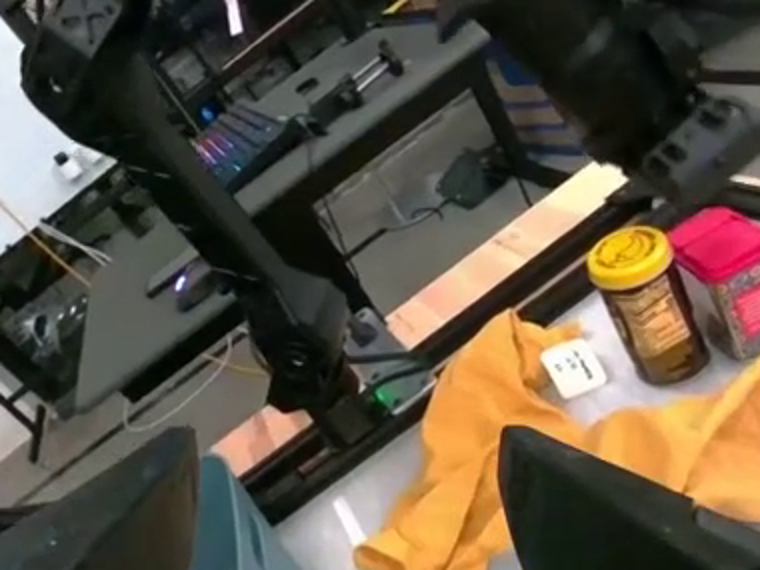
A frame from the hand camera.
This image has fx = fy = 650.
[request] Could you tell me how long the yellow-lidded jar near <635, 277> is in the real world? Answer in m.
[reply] approx. 0.110 m
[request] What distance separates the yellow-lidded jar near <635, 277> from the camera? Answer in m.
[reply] approx. 0.416 m
